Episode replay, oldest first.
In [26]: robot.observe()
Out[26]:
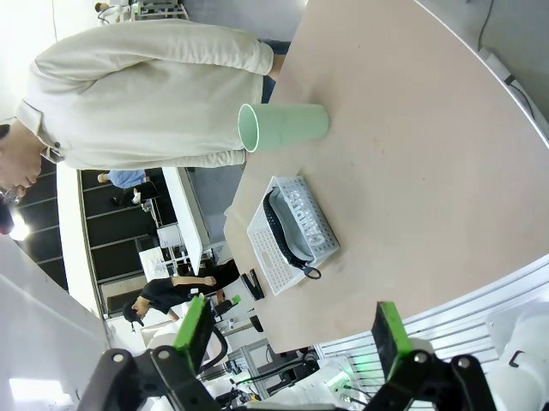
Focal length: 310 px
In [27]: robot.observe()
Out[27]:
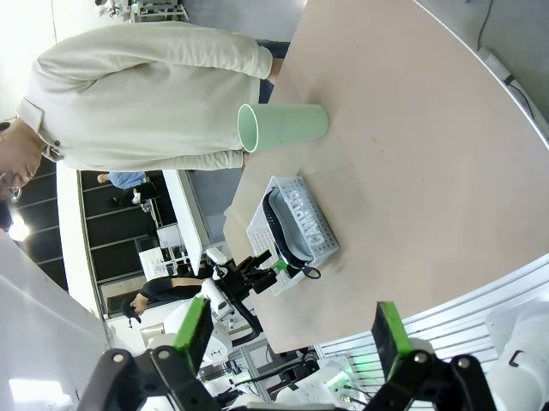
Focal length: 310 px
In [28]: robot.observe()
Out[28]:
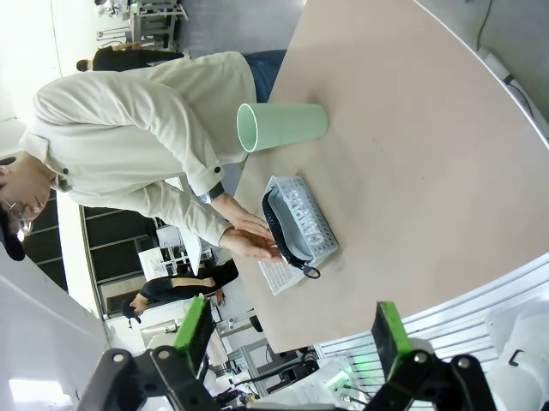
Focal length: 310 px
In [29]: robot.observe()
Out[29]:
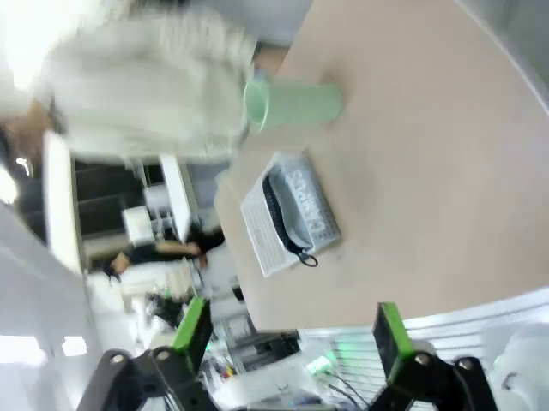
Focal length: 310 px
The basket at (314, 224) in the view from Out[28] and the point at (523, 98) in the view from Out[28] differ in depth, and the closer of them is the basket at (314, 224) in the view from Out[28].
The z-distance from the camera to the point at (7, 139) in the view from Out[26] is 57.8 centimetres.
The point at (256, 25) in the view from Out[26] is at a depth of 243.3 centimetres.
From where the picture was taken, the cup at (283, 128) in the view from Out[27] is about 48.7 centimetres away.
